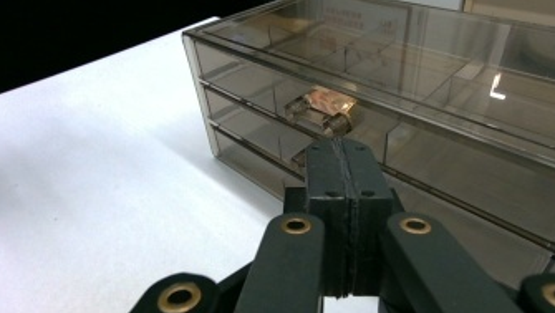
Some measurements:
### Tell me the distance from the viewpoint to the surface at [540, 237]. Answer in mm. Just the number.
123

### Out of the surface at [444, 216] and the surface at [55, 42], which is closer in?
surface at [444, 216]

### What's the camera depth reading for the surface at [315, 55], in mm? Just the number.
301

### is the camera less than 890 mm away from the surface at [4, 133]
Write 1 for yes and 0 for no.
1

### what is distance between the surface at [4, 133] and the surface at [153, 226]
Answer in mm. Just the number.
228

### What's nearer the camera in this picture, the surface at [153, 226] or the surface at [449, 125]?
surface at [449, 125]

### Estimate the real-world distance between the surface at [55, 42] and the surface at [315, 55]. Answer in mm. Just the number.
933

